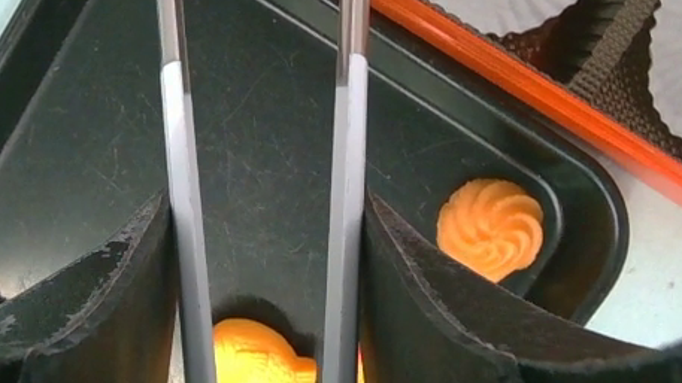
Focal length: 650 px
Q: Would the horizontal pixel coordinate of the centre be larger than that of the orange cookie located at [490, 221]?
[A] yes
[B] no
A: B
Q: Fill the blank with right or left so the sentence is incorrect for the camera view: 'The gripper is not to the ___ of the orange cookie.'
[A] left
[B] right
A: A
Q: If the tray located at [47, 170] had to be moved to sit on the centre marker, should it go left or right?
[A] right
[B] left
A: A
